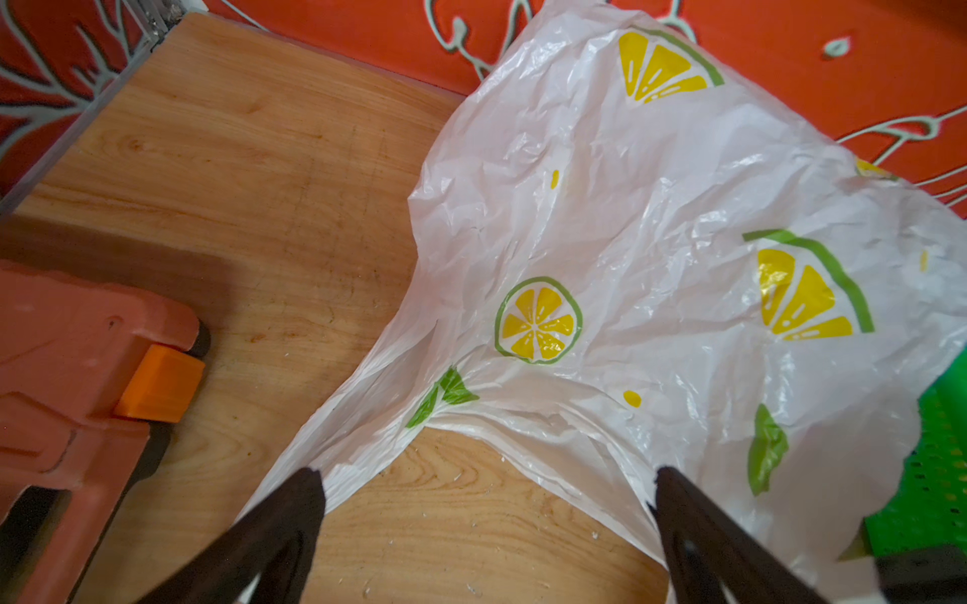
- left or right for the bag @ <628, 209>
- Right, I think.
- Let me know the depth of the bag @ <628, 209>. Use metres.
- 0.194 m or so.
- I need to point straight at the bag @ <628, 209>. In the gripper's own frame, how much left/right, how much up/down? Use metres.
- It's 0.080 m to the right and 0.040 m up in the gripper's frame.
